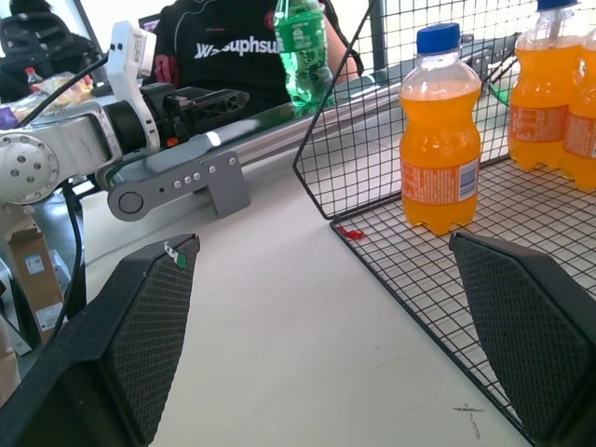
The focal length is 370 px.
> is the surface at (558, 54) more distant from the lens than the surface at (468, 82)
Answer yes or no.
yes
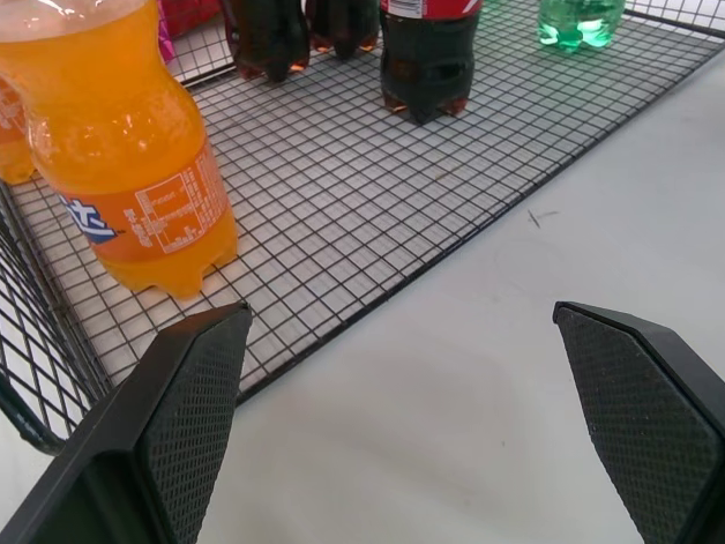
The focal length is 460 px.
> is the surface at (479, 492) more distant from the lens than the surface at (385, 244)
Answer yes or no.
no
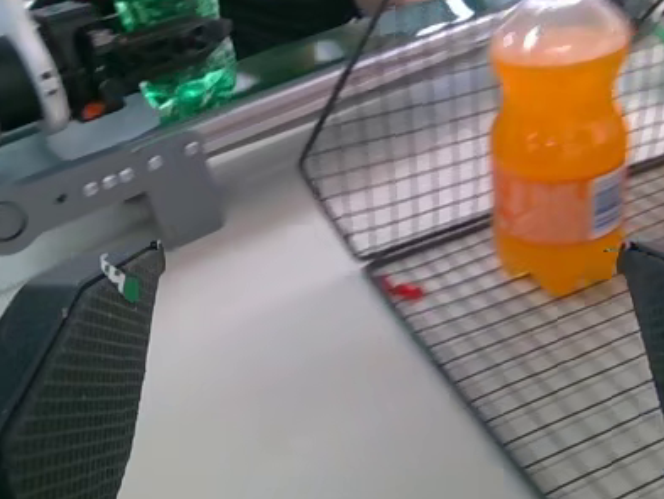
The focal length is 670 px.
> is the surface at (139, 322) more distant from the lens than the surface at (321, 315)
Answer yes or no.
no
